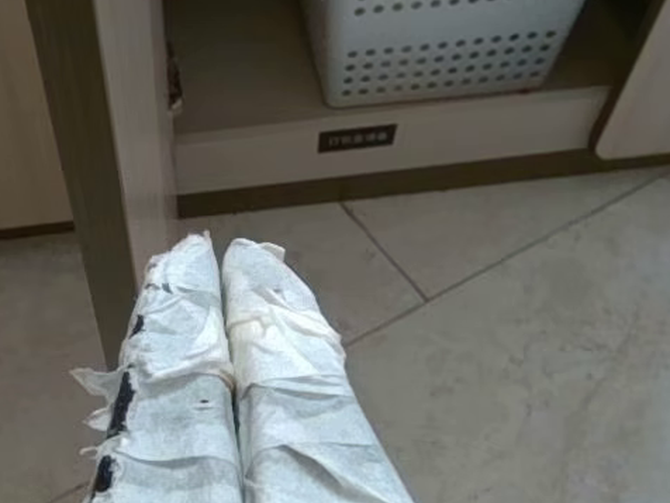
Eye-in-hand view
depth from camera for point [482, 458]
795 mm
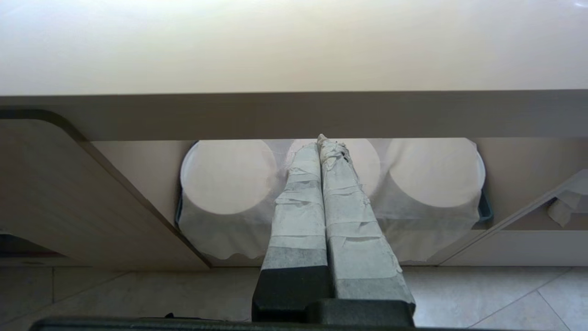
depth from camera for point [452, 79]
330 mm
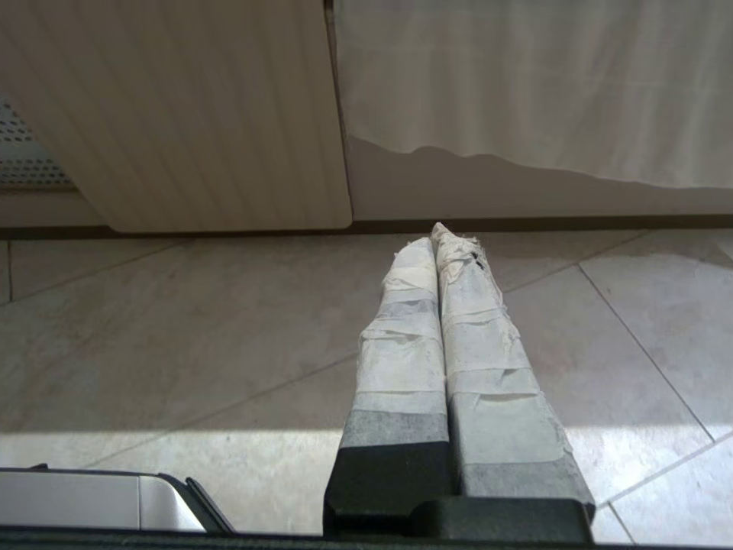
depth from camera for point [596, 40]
524 mm
